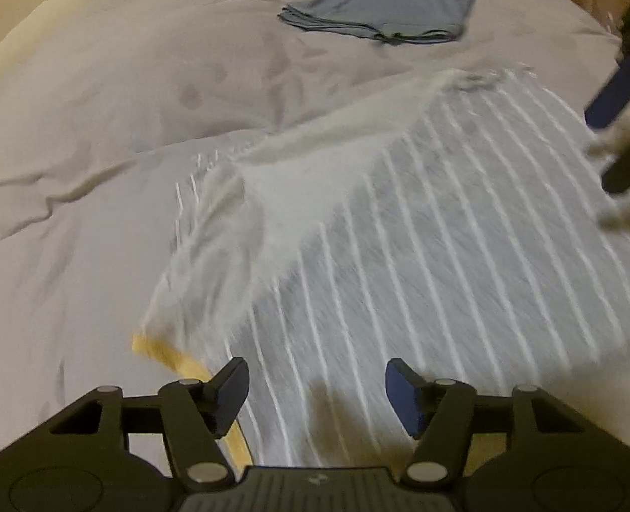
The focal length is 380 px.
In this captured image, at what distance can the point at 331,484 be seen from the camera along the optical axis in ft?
0.191

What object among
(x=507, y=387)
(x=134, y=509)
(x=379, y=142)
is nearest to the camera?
(x=134, y=509)

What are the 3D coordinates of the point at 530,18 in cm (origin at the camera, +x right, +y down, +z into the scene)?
(21.2, -24.3, 27.1)

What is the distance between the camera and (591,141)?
18.5cm

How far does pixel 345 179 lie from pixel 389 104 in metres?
0.070

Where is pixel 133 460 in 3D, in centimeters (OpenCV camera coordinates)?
(-3.6, 3.9, 5.9)

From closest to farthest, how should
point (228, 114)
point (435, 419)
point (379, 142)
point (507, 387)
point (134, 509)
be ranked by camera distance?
1. point (134, 509)
2. point (435, 419)
3. point (507, 387)
4. point (379, 142)
5. point (228, 114)

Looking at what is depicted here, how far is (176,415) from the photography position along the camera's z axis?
3.10 inches

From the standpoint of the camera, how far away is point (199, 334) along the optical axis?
226 mm

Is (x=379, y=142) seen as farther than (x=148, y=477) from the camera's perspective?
Yes

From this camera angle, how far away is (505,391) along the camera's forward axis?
0.147 meters

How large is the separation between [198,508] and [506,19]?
16.69 inches

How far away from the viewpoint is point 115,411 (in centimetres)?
7.6

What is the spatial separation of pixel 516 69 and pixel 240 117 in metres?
0.244

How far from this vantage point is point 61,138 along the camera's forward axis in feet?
1.132

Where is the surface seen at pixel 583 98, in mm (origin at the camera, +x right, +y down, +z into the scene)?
(191, -117, 200)

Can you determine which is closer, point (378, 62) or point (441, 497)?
point (441, 497)

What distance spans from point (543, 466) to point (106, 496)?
3.18 inches

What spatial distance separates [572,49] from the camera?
23.1 centimetres

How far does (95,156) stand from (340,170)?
0.902ft

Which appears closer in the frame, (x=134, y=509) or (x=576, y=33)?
(x=134, y=509)

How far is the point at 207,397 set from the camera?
96mm

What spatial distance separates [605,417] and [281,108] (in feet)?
1.103
